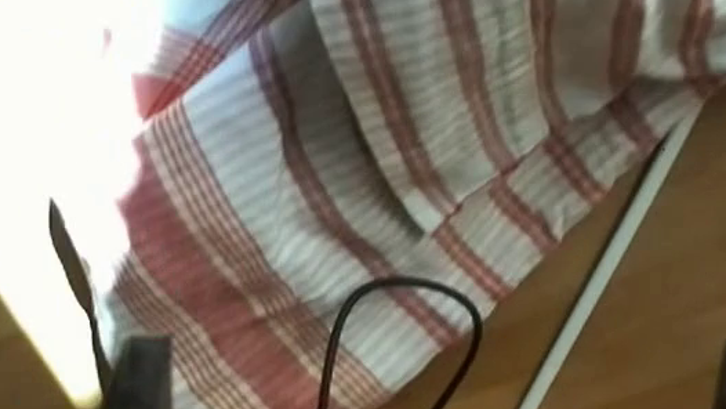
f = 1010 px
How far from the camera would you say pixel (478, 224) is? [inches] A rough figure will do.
About 16 inches from the camera.

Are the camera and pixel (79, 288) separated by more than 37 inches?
no

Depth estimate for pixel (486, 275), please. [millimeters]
That's 421 millimeters.

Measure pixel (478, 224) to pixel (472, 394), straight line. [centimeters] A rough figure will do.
Roughly 10 centimeters in a straight line.

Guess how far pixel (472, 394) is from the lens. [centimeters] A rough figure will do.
The depth is 47 centimeters.

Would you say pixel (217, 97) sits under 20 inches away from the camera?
yes

